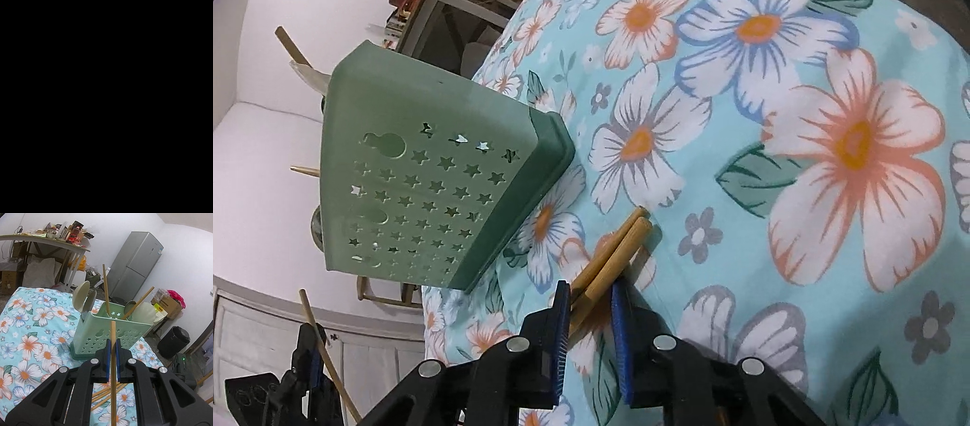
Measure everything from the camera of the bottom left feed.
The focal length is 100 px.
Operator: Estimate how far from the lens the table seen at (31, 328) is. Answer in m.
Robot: Approx. 0.21 m.
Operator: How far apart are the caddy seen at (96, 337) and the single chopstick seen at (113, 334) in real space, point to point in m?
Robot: Approx. 0.09 m.
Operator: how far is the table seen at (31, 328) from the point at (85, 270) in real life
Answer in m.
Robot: Approx. 1.89 m.
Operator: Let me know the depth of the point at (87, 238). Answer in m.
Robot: Approx. 1.53 m.
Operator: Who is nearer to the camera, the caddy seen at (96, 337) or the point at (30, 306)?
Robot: The caddy seen at (96, 337).
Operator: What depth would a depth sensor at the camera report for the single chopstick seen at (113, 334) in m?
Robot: Approx. 0.12 m.
